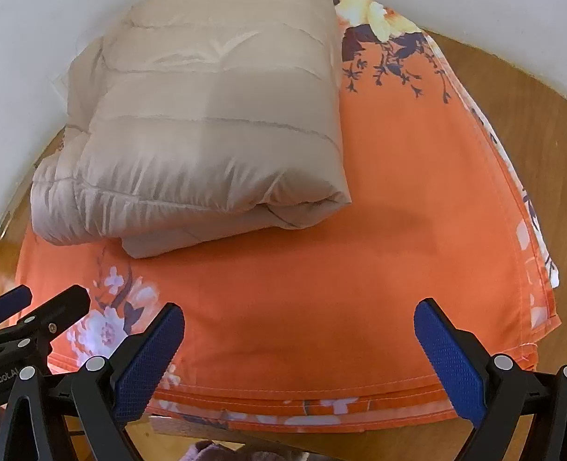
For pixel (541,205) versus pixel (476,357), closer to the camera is pixel (476,357).
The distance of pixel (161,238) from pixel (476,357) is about 16 cm.
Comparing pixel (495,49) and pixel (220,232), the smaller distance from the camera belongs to pixel (220,232).
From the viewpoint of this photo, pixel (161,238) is 16 cm away.
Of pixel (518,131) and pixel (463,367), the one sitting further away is pixel (518,131).
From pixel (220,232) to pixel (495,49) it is 32 cm.
